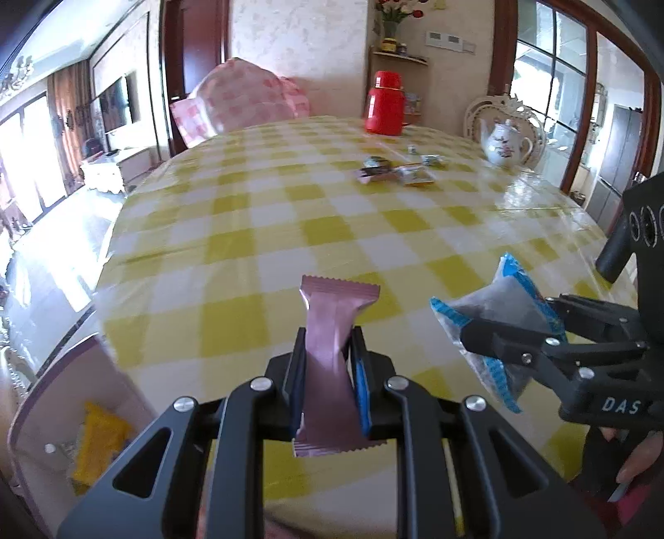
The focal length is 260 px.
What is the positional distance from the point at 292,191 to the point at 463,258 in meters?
0.27

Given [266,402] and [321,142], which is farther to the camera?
[321,142]

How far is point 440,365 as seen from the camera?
0.571 ft

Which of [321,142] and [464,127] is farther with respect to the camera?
[464,127]

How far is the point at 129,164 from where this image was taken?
1989 mm

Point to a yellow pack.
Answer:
[99,439]

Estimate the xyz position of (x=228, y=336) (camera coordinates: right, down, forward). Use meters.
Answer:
(-0.081, 0.050, 0.186)

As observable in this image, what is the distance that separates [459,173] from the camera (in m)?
0.53

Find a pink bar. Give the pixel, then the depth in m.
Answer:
[332, 331], 0.105 m

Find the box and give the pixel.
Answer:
[62, 393]

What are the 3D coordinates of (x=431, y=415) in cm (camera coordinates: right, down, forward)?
(2.9, 4.1, 6.2)

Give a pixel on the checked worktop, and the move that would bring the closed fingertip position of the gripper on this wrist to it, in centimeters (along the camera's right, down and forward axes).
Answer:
(257, 231), offset (-8.7, -8.3, 16.3)

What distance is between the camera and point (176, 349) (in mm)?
172

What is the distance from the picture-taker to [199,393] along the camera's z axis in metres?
0.15

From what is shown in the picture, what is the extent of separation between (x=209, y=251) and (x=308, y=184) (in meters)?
0.21

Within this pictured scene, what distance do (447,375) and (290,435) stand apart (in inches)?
5.72

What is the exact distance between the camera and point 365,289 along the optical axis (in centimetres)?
12.8

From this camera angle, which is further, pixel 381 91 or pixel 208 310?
pixel 381 91

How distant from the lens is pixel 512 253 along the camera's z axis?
0.962ft

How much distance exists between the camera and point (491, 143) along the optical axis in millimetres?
636

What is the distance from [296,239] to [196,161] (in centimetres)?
45.3
